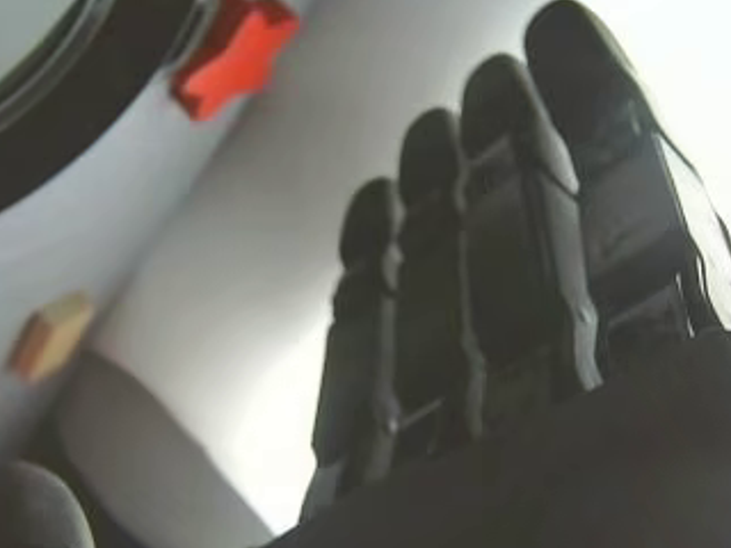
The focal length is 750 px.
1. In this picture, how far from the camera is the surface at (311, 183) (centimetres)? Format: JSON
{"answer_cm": 39.8}
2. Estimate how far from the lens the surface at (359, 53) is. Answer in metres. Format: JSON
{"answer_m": 0.359}
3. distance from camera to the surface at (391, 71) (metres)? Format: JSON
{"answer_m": 0.358}
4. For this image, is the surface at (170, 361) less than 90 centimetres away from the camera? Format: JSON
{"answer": true}
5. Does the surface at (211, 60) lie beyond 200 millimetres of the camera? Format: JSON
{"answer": true}
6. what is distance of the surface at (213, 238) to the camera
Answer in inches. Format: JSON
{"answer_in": 17.0}
